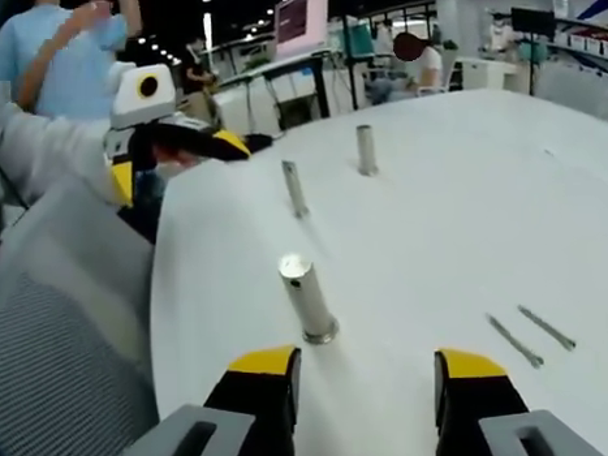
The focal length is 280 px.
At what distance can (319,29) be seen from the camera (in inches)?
25.13

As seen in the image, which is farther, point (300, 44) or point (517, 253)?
point (300, 44)

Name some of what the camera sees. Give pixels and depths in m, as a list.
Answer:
- loose cotter pins (548, 327): 0.122 m

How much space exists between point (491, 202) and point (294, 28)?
833 mm

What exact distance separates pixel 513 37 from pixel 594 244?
14.713 feet

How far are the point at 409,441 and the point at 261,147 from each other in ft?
1.759

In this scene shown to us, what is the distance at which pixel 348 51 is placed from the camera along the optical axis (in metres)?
1.581

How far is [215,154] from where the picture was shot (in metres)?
0.272

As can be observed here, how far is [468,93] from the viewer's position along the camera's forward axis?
0.746 meters

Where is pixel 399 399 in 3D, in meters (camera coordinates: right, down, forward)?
(0.049, 0.098, 0.128)

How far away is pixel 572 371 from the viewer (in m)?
0.090

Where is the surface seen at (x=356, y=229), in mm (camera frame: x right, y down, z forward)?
(50, 2, 264)

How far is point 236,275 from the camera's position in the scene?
25.2cm

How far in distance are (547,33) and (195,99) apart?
466.4 centimetres

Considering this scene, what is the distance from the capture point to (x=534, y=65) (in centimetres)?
219.8

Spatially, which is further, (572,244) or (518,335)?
(572,244)

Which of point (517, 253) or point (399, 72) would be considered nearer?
point (517, 253)

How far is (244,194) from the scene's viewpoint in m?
0.391
